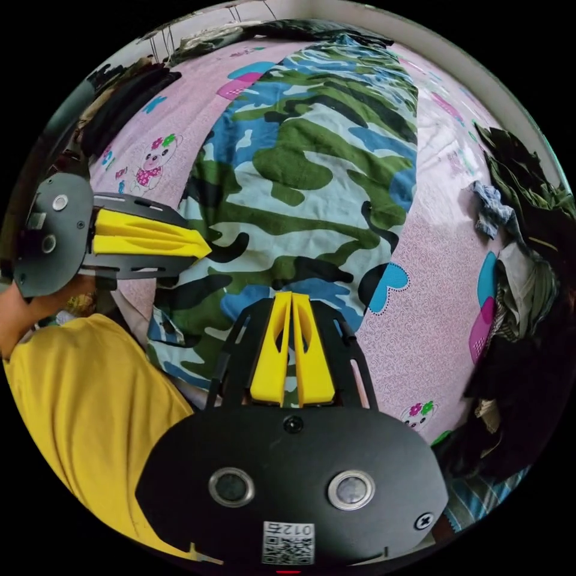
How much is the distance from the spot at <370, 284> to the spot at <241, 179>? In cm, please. Approx. 19.8 cm.
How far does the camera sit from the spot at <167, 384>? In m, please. Approx. 0.193 m.
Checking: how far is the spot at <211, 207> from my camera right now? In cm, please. Approx. 16.8 cm.
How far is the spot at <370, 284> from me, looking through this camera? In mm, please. Approx. 191 mm.
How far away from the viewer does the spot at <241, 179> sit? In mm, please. Approx. 165 mm.
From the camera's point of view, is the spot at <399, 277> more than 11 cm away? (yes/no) Yes.
